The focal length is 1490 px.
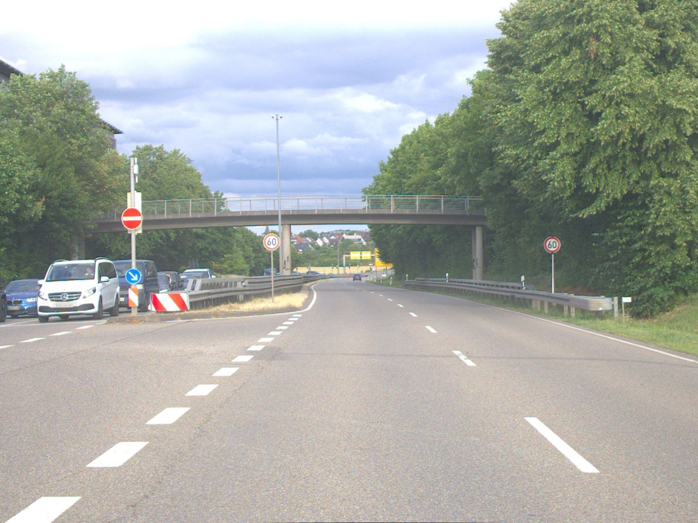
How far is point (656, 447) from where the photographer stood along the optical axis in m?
12.7

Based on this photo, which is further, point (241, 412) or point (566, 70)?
point (566, 70)

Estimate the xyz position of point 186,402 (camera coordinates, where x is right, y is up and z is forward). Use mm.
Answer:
(-1799, -1562, 16633)

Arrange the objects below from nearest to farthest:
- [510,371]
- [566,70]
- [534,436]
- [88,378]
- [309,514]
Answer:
[309,514] < [534,436] < [88,378] < [510,371] < [566,70]

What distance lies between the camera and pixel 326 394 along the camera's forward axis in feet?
58.1

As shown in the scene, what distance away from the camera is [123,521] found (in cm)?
895

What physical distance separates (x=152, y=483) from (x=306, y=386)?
8.04m

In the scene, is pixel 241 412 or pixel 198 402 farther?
pixel 198 402

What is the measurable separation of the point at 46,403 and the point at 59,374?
14.5 feet

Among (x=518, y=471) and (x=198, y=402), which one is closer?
(x=518, y=471)

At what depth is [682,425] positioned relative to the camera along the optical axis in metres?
14.6

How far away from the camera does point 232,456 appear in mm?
11921

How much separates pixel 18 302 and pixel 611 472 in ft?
144

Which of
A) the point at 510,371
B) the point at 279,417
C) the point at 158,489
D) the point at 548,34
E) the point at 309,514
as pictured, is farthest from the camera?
the point at 548,34

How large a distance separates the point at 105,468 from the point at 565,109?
35969mm

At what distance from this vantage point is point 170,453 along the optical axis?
12.2 meters

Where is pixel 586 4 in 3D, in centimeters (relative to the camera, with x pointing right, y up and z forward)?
(726, 781, 4546)

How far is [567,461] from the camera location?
38.8 ft

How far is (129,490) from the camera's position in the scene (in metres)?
10.2

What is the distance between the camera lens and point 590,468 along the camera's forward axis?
11.4 meters

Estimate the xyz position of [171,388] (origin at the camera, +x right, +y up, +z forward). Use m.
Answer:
(-2.21, -1.57, 18.63)

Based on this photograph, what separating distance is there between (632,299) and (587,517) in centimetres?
4003

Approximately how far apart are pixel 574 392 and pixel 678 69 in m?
30.4
